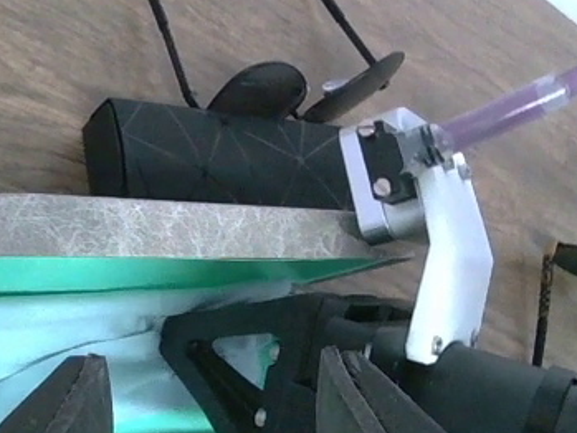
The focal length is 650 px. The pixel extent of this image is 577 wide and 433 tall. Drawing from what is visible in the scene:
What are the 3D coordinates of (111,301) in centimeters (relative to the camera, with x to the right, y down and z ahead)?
(-6.1, 2.9, 22.2)

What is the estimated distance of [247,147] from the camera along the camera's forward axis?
0.280 metres

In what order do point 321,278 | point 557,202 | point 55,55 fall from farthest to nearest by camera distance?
point 557,202 > point 55,55 > point 321,278

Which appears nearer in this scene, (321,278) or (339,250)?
(339,250)

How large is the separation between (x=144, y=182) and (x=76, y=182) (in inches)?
1.55

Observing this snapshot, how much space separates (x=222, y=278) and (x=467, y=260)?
0.268 feet

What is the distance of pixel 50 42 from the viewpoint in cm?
27.3

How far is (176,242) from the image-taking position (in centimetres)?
19.7

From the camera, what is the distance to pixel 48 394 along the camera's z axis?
7.7 centimetres

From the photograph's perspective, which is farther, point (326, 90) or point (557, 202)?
point (557, 202)

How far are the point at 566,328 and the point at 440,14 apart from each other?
247mm

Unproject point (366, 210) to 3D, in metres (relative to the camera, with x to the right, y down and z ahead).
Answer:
(0.024, -0.002, 0.206)

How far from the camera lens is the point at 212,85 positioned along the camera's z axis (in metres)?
0.330

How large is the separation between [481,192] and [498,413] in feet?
0.997

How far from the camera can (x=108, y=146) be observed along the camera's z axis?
0.246 m

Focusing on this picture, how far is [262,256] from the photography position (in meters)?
0.209

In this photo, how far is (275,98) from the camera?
29.5cm

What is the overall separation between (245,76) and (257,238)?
0.315 ft

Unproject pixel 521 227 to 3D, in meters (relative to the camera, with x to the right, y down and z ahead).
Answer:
(0.161, 0.006, 0.476)

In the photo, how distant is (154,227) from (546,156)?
0.427 metres

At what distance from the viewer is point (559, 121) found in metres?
0.580

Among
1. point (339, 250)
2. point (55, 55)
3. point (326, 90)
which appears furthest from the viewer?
point (326, 90)

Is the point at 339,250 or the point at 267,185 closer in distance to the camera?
the point at 339,250
